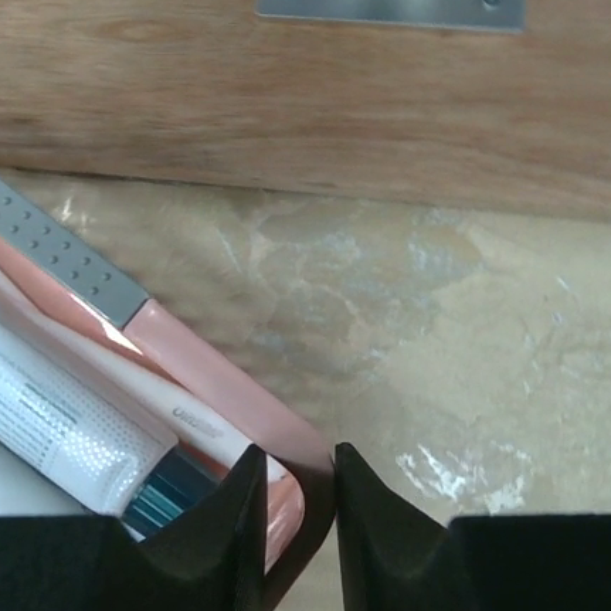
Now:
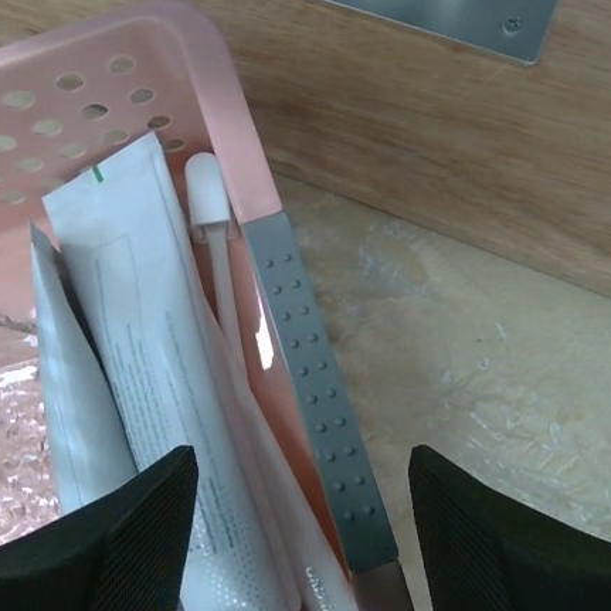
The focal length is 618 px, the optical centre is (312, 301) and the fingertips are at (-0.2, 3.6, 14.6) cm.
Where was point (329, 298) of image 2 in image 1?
[397, 300]
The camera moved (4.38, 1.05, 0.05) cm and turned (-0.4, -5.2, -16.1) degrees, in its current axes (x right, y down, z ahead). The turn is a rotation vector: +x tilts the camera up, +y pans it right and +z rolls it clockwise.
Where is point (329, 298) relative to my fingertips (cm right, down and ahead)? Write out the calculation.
In image 1: (397, 300)
Lens distortion: small
Corrected for the turn = (397, 300) rotated by (0.4, 5.2, 16.1) degrees = (452, 328)
Shift in x = 452 - 329 = 123 px
Pixels from centre = 452 - 312 = 140 px
Depth = (focal length * move right - pixels from centre * move ahead) / shift = (618 * 4.38 - 140 * 0.05) / 123 = (2706.84 - 7) / 123 = 2699.84 / 123 = 21.9 cm
Right of the camera = (x - centre x) * depth / focal length = (329 - 312) * 21.9 / 618 = 0.6 cm
Down from the camera = (y - centre y) * depth / focal length = (298 - 301) * 21.9 / 618 = -0.1 cm
Offset = (right, down, depth) - fingertips = (0.6, -0.1, 21.9) - (-0.2, 3.6, 14.6) = (0.8, -3.7, 7.3) cm
Would closing now pinch that exact spot? no
